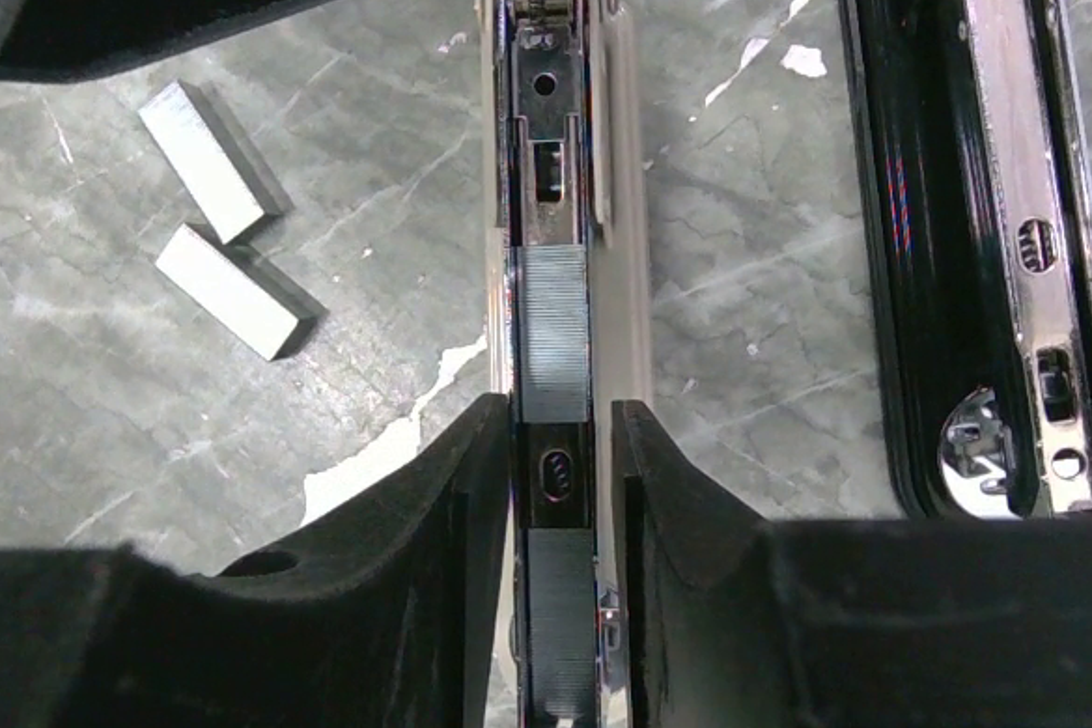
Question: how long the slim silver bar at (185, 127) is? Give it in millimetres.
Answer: Approximately 36 mm

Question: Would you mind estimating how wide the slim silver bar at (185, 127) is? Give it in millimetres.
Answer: Approximately 14 mm

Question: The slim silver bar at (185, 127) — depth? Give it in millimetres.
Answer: Approximately 175 mm

